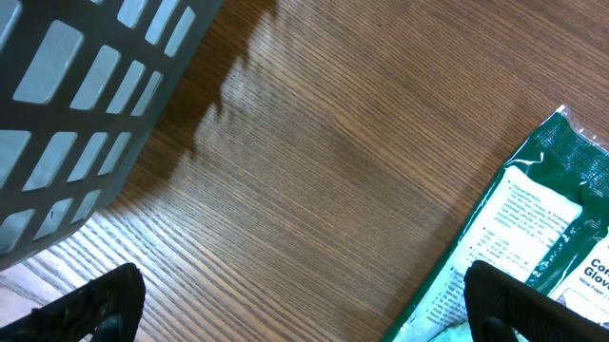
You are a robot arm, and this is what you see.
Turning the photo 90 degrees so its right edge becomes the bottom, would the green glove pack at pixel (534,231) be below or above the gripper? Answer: Below.
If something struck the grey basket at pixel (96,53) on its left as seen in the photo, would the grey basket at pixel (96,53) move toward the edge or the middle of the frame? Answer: The middle.
